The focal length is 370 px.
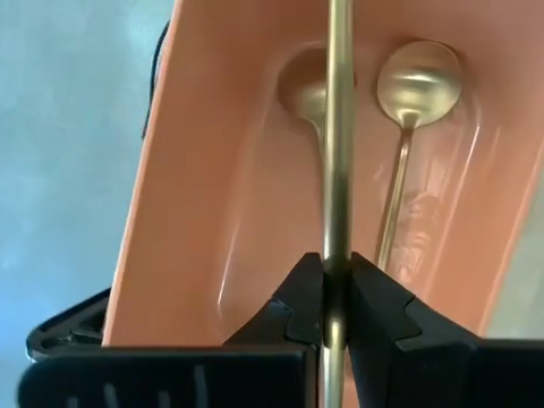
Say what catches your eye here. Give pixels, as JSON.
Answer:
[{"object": "gold spoon", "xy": [337, 135]}]

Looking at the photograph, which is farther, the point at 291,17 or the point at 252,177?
the point at 252,177

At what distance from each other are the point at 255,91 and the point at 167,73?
0.218 feet

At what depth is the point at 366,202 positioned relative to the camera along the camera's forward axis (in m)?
0.188

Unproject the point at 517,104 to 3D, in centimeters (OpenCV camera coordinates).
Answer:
(10.8, -4.4, 15.3)

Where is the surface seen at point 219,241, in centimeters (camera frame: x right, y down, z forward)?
(-2.8, 2.0, 20.0)

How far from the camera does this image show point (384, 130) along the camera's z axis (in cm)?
18.2

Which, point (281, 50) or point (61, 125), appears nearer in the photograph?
point (281, 50)

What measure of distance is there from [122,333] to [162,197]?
0.053 m

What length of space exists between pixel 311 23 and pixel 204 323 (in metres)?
0.160

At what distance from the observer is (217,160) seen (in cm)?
18.4

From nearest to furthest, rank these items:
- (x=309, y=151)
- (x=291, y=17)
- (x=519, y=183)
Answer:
(x=519, y=183), (x=291, y=17), (x=309, y=151)

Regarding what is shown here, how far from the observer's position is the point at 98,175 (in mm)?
1238

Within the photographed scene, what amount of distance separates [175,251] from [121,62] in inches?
46.80

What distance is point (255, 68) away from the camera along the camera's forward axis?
0.180 m

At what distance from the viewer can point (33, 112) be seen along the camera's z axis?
1259mm

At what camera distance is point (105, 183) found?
1235 millimetres

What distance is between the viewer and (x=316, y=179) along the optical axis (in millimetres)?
191
